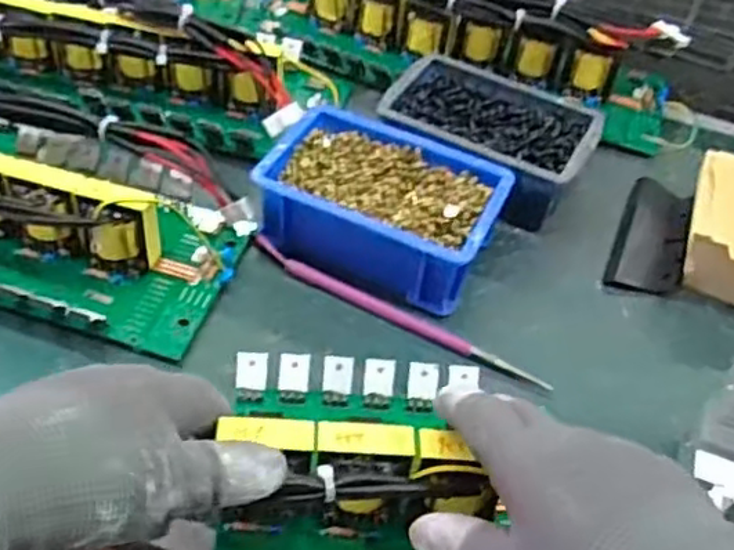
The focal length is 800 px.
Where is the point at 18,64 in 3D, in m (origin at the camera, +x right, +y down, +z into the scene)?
(-0.277, -0.167, 0.622)

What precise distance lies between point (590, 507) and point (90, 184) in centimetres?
33.3

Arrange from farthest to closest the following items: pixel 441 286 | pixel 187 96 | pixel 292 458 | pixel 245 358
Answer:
pixel 187 96, pixel 441 286, pixel 245 358, pixel 292 458

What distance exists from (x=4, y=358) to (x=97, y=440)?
0.206 meters

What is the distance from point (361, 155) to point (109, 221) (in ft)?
0.560

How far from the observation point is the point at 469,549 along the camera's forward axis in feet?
1.020

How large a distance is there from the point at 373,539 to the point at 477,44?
432mm

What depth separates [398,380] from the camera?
0.442m

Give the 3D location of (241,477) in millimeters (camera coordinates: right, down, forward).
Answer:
(-51, 82, 321)

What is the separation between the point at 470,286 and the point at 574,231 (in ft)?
0.309

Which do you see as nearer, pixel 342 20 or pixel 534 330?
pixel 534 330

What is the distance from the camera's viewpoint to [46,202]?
0.460m

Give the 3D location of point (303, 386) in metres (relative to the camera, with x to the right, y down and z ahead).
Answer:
(-0.035, 0.060, 0.432)

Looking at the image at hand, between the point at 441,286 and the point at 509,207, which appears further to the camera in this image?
the point at 509,207

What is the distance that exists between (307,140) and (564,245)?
18.9 centimetres

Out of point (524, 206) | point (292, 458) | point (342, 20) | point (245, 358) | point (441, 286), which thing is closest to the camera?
point (292, 458)

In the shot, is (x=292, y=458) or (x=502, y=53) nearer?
(x=292, y=458)

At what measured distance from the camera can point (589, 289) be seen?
534 millimetres

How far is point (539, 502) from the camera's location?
0.292m

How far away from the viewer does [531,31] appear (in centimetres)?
65.2

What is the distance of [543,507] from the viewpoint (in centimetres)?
28.9

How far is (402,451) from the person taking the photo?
366 millimetres

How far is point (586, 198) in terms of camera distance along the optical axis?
0.586m
